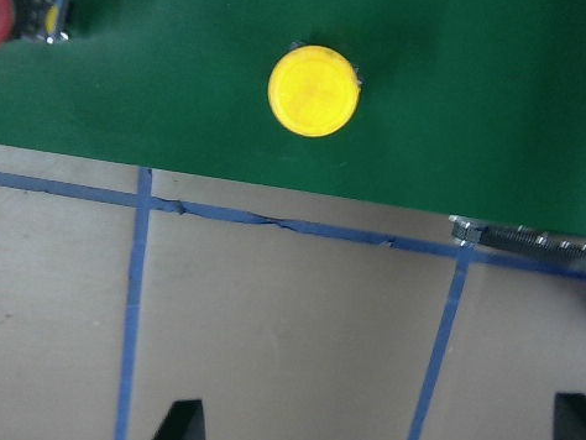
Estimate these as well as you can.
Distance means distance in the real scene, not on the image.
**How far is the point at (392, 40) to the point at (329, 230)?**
0.159 m.

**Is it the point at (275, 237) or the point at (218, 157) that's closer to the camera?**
The point at (218, 157).

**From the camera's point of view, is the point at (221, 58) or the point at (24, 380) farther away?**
The point at (24, 380).

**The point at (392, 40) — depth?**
0.300 m.

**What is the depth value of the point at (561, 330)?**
0.435 m.

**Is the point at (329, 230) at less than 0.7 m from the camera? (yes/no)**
Yes.

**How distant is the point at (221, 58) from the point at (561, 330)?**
0.326 m.

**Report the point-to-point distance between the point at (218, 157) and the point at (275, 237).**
0.111 m.

